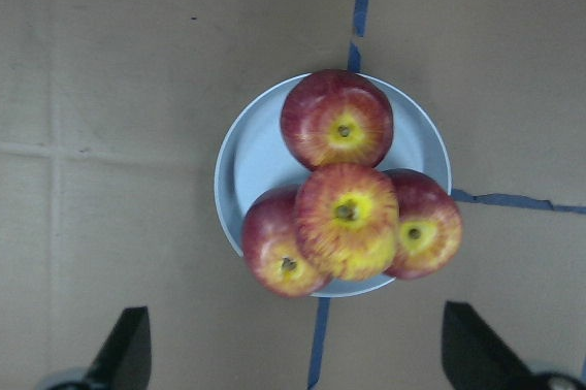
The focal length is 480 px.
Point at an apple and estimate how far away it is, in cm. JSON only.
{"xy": [336, 117], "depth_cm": 30.4}
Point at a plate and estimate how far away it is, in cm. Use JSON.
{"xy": [257, 163], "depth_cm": 38.3}
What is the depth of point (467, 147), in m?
0.379
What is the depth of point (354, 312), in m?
0.410
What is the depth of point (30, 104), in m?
0.386
